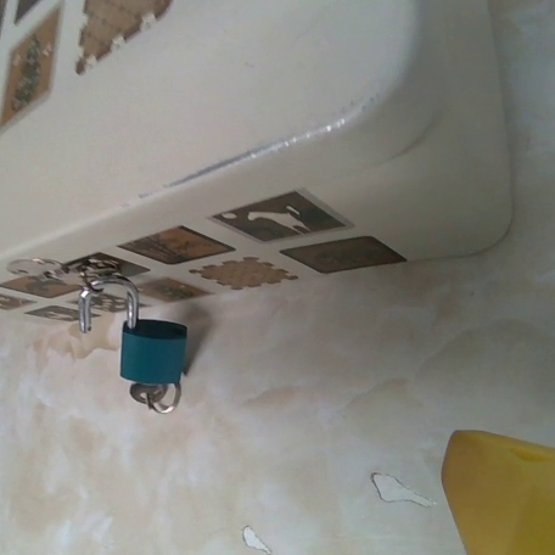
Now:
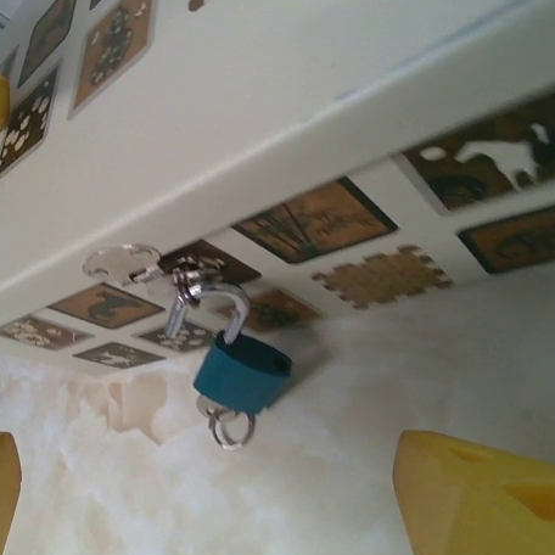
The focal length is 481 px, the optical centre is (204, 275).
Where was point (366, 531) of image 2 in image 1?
[266, 333]
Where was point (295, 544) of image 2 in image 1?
[224, 367]
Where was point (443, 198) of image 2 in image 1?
moved
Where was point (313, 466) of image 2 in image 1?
[226, 310]
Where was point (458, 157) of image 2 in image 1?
moved
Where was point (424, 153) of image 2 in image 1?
moved
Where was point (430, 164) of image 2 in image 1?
moved
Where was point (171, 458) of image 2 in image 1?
hidden
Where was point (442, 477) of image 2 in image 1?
on the gripper
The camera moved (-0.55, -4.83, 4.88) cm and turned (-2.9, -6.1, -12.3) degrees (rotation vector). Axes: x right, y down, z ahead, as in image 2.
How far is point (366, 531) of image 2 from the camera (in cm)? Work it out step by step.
Match in image 1: (266, 333)
Lens distortion: small
Without the rotation = (266, 333) rotated by (2.9, 6.1, 12.3) degrees = (307, 327)
Shift in y = 327 - 531 = -204 px
Pixels from centre = 327 - 275 = 52 px
Depth = (focal length * move down - pixels from centre * move ahead) / shift = (481 * (-4.83) - 52 * 4.88) / (-204) = (-2323.23 - 253.76) / (-204) = -2576.99 / (-204) = 12.6 cm
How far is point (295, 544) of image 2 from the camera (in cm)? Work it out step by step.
Match in image 1: (224, 367)
Lens distortion: small
Without the rotation = (224, 367) rotated by (2.9, 6.1, 12.3) degrees = (257, 350)
Shift in y = 350 - 544 = -194 px
Pixels from centre = 350 - 275 = 75 px
Depth = (focal length * move down - pixels from centre * move ahead) / shift = (481 * (-4.83) - 75 * 4.88) / (-194) = (-2323.23 - 366) / (-194) = -2689.23 / (-194) = 13.9 cm
